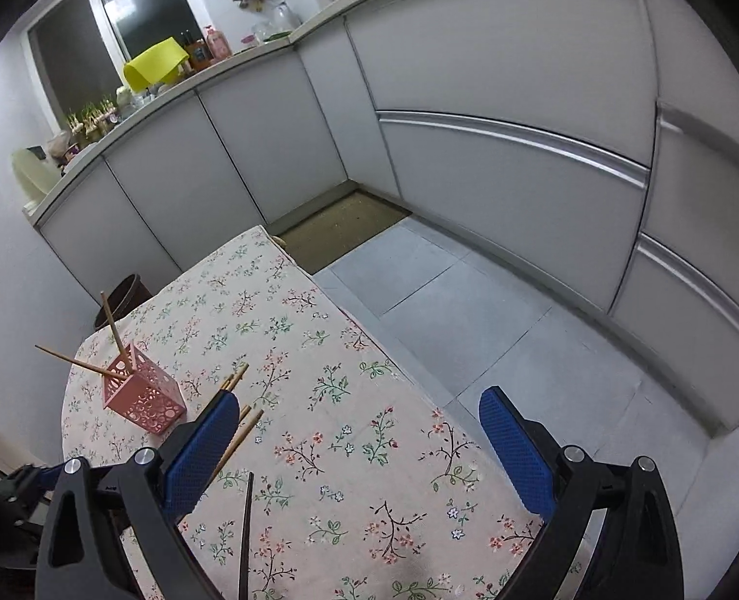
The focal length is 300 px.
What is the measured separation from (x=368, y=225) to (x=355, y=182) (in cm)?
33.0

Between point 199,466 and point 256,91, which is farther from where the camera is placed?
point 256,91

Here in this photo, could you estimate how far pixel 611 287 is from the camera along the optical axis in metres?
0.436

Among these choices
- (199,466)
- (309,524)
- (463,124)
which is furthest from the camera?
(463,124)

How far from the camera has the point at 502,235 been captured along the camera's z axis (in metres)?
0.665

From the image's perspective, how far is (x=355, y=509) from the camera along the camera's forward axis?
20.4 centimetres

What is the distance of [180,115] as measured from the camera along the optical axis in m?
0.738

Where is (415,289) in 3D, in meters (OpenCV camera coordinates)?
(0.124, -0.030, 0.806)

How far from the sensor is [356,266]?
0.943 m

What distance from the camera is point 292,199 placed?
1.165m

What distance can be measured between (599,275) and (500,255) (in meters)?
0.306

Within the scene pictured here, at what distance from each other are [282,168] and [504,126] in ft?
2.883

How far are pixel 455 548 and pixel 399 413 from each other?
133 mm

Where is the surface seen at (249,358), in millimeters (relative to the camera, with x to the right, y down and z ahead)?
(-156, 75, 363)

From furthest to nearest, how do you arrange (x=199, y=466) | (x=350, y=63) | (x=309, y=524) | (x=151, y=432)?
(x=350, y=63) > (x=151, y=432) > (x=309, y=524) > (x=199, y=466)

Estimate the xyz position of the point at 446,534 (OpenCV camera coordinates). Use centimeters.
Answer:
(6.1, 17.6, 17.0)

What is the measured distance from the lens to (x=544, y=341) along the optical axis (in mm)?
588

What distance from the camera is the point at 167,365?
401 millimetres

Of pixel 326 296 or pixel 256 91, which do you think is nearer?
pixel 326 296

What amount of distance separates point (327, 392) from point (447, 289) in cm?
55.4

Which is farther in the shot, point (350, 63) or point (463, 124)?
point (350, 63)

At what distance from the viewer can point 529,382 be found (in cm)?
53.9

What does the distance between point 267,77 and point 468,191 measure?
834 mm
